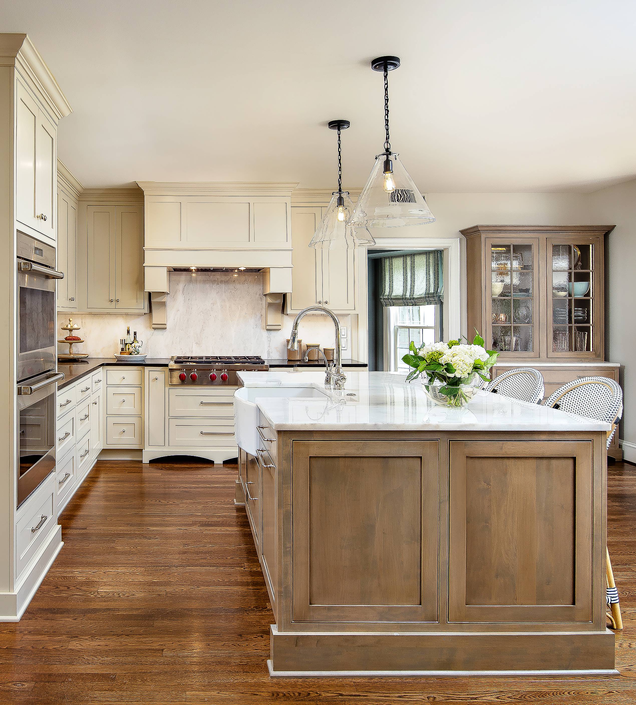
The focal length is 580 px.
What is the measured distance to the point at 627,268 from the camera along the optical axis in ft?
17.4

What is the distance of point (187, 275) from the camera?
571 centimetres

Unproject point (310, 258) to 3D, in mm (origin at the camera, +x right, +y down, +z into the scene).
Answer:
(-75, -895, 5508)

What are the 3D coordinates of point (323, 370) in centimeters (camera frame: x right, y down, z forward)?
(5, 16, 516)

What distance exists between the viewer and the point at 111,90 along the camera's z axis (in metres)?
3.19

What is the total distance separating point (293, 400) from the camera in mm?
2592

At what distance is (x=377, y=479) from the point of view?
2.02 meters

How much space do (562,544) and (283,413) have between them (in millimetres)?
1084

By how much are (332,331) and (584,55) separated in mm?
3460

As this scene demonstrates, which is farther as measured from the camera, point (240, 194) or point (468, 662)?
point (240, 194)

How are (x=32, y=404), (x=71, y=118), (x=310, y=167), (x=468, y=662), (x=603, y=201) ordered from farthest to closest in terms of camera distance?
1. (x=603, y=201)
2. (x=310, y=167)
3. (x=71, y=118)
4. (x=32, y=404)
5. (x=468, y=662)

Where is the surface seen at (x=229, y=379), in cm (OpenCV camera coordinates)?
(-77, 24, 509)

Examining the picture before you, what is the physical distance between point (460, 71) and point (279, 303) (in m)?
3.08

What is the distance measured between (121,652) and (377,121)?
321cm

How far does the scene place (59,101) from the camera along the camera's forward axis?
124 inches

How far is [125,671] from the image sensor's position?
1.99 meters

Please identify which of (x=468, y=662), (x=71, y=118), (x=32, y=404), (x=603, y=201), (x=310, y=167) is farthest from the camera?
(x=603, y=201)

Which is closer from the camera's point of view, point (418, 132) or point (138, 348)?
point (418, 132)

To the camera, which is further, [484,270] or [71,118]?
[484,270]

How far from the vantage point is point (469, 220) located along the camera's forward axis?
5.72 meters

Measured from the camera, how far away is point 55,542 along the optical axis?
3041mm

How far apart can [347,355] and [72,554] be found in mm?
3299

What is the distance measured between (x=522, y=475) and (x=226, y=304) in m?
4.14
